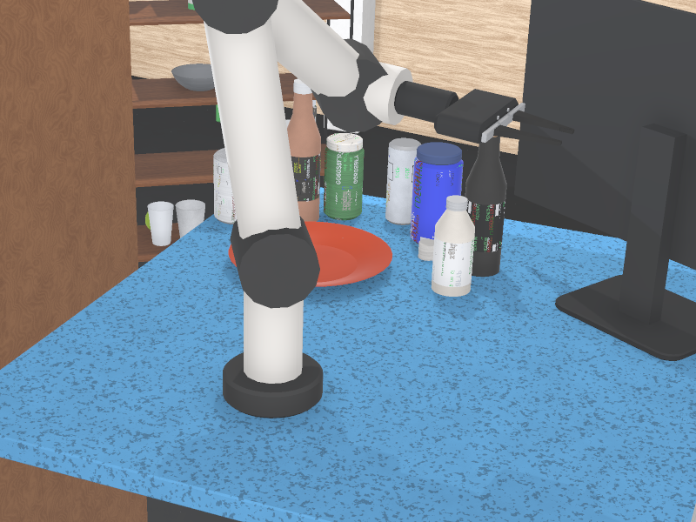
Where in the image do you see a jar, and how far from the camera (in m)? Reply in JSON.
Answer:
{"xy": [433, 185], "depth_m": 1.991}

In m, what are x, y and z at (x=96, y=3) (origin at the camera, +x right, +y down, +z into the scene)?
(-0.424, -0.432, 2.190)

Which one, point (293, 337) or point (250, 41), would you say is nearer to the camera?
point (250, 41)

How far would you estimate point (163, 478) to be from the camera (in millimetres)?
1426

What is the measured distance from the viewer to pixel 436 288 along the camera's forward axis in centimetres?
188.4

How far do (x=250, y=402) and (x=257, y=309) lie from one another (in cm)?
11.4

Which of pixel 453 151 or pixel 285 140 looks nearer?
pixel 285 140

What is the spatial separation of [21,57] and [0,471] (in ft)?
2.249

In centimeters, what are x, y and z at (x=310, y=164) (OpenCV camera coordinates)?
(-6.0, -15.3, 207.1)

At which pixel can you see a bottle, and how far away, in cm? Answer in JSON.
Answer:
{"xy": [305, 152], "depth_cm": 206.0}

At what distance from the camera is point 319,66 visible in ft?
4.987

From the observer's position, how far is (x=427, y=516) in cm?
137.6

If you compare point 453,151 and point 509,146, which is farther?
point 509,146

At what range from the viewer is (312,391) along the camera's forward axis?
155.9cm

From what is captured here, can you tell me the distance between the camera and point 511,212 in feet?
14.688

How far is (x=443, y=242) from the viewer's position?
184.9 centimetres

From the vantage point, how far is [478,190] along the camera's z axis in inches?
74.44

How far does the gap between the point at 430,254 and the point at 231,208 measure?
0.334m

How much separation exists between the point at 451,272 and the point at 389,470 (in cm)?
47.2
